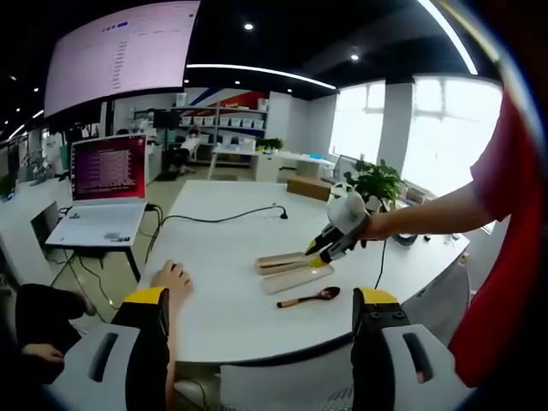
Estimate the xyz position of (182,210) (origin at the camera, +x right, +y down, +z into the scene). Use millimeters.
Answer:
(-401, 11, 785)

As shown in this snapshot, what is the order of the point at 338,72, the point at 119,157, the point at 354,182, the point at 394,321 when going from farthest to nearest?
the point at 338,72 → the point at 354,182 → the point at 119,157 → the point at 394,321

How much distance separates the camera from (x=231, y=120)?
524.7 centimetres

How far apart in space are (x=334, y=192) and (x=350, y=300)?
86.2cm

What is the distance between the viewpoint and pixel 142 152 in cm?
49.1

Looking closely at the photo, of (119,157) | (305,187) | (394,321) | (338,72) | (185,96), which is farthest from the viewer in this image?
(185,96)

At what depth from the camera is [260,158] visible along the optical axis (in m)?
3.198

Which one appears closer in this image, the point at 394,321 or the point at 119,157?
the point at 394,321

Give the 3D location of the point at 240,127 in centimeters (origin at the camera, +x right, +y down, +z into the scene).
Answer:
(-90.7, -258.8, 538.2)

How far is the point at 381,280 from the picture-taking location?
49.5cm

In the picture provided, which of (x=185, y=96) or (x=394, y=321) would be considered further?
(x=185, y=96)

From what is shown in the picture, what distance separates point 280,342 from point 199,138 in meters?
5.671

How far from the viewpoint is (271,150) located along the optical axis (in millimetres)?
3626

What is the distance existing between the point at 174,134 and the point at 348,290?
447.0cm

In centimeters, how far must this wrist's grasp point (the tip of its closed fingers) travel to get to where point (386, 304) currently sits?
8.5

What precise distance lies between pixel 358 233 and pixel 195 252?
0.470 m

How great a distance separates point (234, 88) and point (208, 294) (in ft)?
20.977

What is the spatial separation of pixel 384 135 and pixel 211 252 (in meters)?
3.433

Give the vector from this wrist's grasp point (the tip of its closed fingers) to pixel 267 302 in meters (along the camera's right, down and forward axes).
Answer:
(0.000, 0.181, 0.277)

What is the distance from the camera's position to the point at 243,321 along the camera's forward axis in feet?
1.117

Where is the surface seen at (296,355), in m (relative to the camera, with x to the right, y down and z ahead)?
(0.058, 0.303, 0.277)

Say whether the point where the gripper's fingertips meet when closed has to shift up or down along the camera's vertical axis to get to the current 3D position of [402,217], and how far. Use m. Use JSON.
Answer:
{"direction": "up", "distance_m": 0.032}

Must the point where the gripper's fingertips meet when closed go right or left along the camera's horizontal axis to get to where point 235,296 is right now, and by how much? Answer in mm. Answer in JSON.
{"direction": "left", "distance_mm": 77}

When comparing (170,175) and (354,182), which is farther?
(170,175)

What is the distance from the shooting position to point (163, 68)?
0.343 m

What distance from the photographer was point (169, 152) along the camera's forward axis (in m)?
3.925

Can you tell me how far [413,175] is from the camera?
6.908 feet
